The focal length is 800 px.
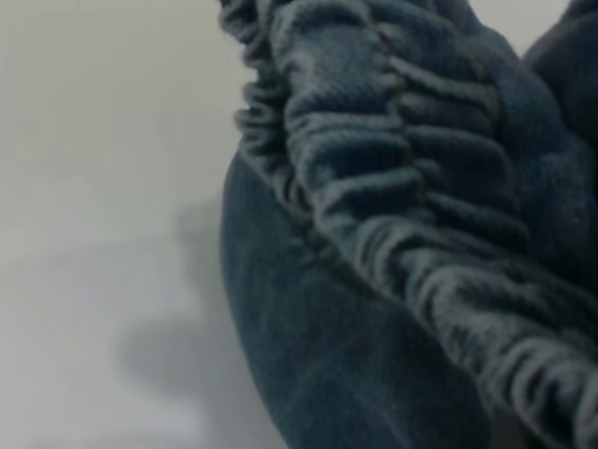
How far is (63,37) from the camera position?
39.8 centimetres

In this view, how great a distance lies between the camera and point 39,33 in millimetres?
398

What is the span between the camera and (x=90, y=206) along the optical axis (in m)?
0.364

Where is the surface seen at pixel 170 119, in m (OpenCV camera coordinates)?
(-0.060, -0.049, 0.378)

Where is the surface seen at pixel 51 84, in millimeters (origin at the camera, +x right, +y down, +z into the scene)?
(-119, -67, 388)

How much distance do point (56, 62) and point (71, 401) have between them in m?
0.168

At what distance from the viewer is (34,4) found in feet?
1.313

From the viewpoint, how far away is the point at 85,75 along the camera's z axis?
1.284 feet

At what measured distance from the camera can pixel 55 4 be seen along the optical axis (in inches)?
15.79

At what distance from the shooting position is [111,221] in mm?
359

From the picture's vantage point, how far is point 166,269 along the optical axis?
0.347 m

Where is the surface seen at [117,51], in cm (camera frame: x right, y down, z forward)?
(-8.9, -8.4, 39.6)

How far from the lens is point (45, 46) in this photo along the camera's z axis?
1.298 feet
